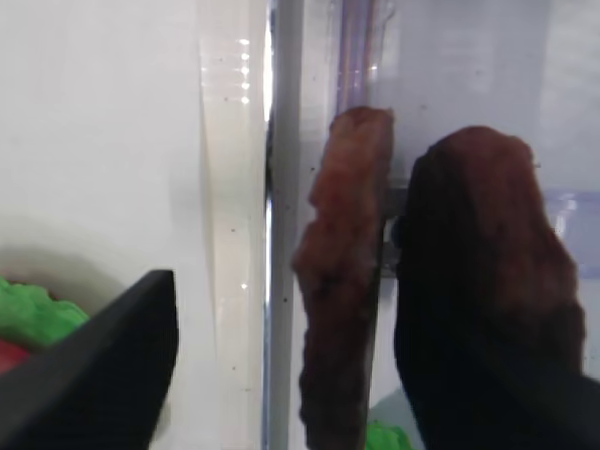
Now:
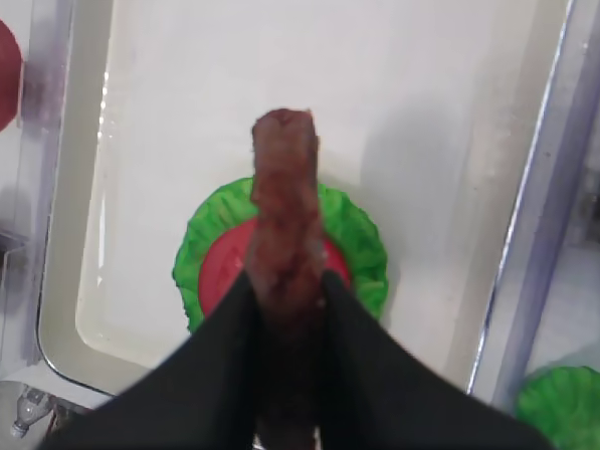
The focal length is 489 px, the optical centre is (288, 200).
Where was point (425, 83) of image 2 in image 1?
[122, 101]
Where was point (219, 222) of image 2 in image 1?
out of view
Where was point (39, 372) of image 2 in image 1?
out of view
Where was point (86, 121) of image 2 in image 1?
out of view
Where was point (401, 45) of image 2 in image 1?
[69, 49]
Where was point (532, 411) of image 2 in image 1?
out of view
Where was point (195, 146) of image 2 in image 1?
out of view
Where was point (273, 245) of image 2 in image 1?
moved
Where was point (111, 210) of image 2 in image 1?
out of view
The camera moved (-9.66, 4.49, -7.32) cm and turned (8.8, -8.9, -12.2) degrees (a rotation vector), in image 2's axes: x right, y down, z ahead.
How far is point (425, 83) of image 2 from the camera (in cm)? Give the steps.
Same point in image 1: (122, 101)
Lens distortion: small
With the camera's turn undone = (122, 101) rotated by (-8.8, 8.9, 12.2) degrees = (221, 156)
Parallax in x = 221 - 425 = -204 px
Pixels from centre = 221 - 288 = -67 px
Depth = (focal length · move right - pixels from centre · move ahead) / parallax = (489 · (-9.66) - (-67) · (-7.32)) / (-204) = (-4723.74 - 490.44) / (-204) = -5214.18 / (-204) = 25.6 cm
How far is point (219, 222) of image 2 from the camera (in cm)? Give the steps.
Same point in image 1: out of view, so can't triangulate
Depth ≈ 27.0 cm
